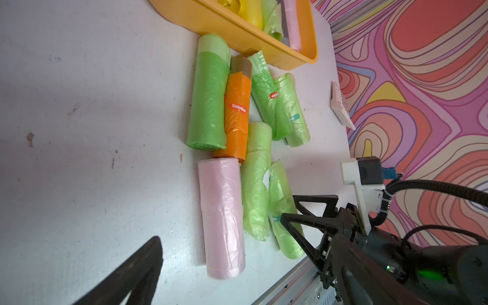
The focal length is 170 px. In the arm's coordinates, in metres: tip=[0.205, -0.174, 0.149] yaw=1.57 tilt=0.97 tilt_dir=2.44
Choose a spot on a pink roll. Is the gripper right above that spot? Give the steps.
Pink roll: at (219, 176)
Going straight down, the gripper lands at: (161, 218)
Error right in the image ≈ 0.048 m
Error up in the image ≈ 0.043 m
Image right, in the arm's axes = (cos(yaw), sin(yaw)) = (cos(1.57), sin(1.57)) = (0.001, 1.000)
Image up, in the arm's axes = (-sin(yaw), cos(yaw)) = (-1.000, 0.001)
Move = error right × image right + error up × image up = 0.048 × (0.001, 1.000) + 0.043 × (-1.000, 0.001) = (-0.043, 0.048) m
Goal = tip + move = (0.205, -0.174) + (-0.043, 0.048) = (0.162, -0.126) m
Distance to move = √((-0.043)² + 0.048²) = 0.064 m
Lined up (within 0.02 m)? 0.064 ≥ 0.02, so no
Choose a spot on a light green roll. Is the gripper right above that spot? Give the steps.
Light green roll: at (282, 203)
Going straight down, the gripper lands at: (161, 218)
Error right in the image ≈ 0.170 m
Error up in the image ≈ 0.007 m
Image right, in the arm's axes = (cos(yaw), sin(yaw)) = (cos(1.57), sin(1.57)) = (0.001, 1.000)
Image up, in the arm's axes = (-sin(yaw), cos(yaw)) = (-1.000, 0.001)
Move = error right × image right + error up × image up = 0.170 × (0.001, 1.000) + 0.007 × (-1.000, 0.001) = (-0.007, 0.170) m
Goal = tip + move = (0.205, -0.174) + (-0.007, 0.170) = (0.198, -0.004) m
Distance to move = √((-0.007)² + 0.170²) = 0.170 m
Lined up (within 0.02 m)? 0.170 ≥ 0.02, so no
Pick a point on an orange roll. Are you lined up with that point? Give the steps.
Orange roll: at (238, 90)
Going straight down, the gripper lands at: (161, 218)
Error right in the image ≈ 0.074 m
Error up in the image ≈ 0.157 m
Image right, in the arm's axes = (cos(yaw), sin(yaw)) = (cos(1.57), sin(1.57)) = (0.001, 1.000)
Image up, in the arm's axes = (-sin(yaw), cos(yaw)) = (-1.000, 0.001)
Move = error right × image right + error up × image up = 0.074 × (0.001, 1.000) + 0.157 × (-1.000, 0.001) = (-0.157, 0.074) m
Goal = tip + move = (0.205, -0.174) + (-0.157, 0.074) = (0.048, -0.100) m
Distance to move = √((-0.157)² + 0.074²) = 0.174 m
Lined up (within 0.02 m)? 0.174 ≥ 0.02, so no
